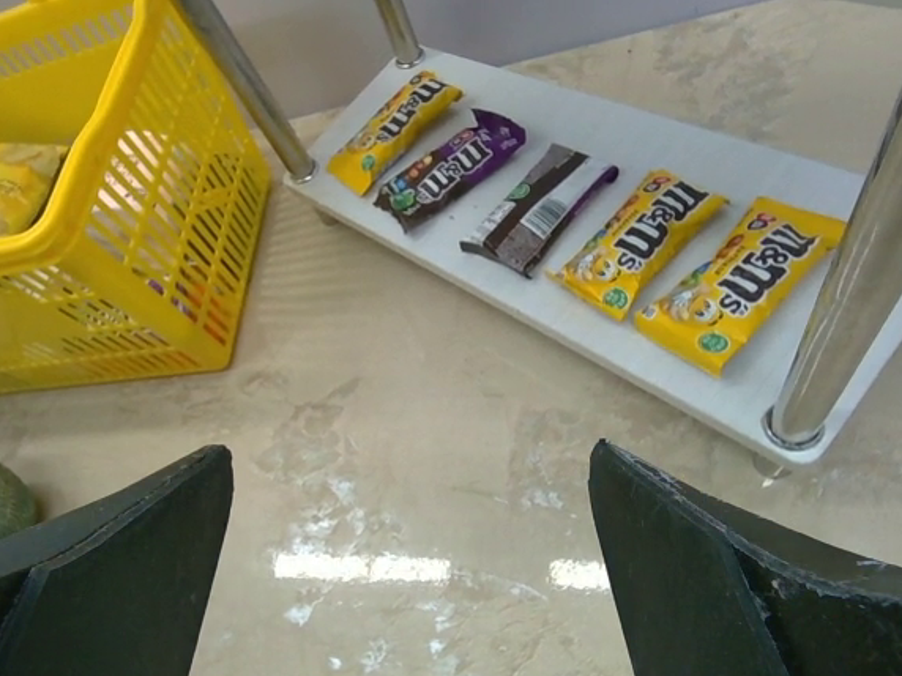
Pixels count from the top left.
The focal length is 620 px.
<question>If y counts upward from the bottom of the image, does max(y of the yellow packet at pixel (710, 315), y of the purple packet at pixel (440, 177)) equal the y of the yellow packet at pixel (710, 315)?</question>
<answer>no</answer>
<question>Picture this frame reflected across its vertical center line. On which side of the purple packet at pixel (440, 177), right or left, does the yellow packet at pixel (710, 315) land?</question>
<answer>left</answer>
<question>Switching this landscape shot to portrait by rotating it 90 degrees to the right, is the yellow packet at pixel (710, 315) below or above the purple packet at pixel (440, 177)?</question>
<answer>below</answer>
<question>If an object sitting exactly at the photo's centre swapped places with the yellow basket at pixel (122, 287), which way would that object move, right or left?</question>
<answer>left</answer>
